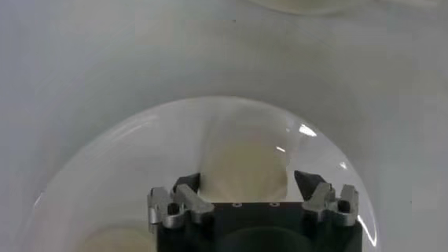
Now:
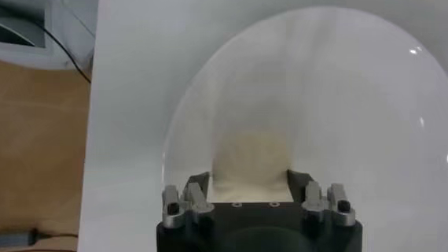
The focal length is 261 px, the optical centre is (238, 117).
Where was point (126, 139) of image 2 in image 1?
out of view
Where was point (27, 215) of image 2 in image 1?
out of view
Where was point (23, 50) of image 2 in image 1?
out of view
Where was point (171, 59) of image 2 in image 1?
[41, 144]
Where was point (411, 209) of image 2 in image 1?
out of view
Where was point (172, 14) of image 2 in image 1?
[43, 91]
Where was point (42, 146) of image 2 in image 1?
out of view
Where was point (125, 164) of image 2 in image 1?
out of view
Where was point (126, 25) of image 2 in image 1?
out of view
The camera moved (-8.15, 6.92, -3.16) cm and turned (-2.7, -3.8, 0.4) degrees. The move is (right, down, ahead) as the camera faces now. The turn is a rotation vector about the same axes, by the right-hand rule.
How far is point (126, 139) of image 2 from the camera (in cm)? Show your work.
Match in image 1: out of view, so can't triangulate
Depth ≈ 25.3 cm
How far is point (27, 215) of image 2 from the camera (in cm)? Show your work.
Match in image 1: out of view, so can't triangulate
Depth ≈ 100.2 cm
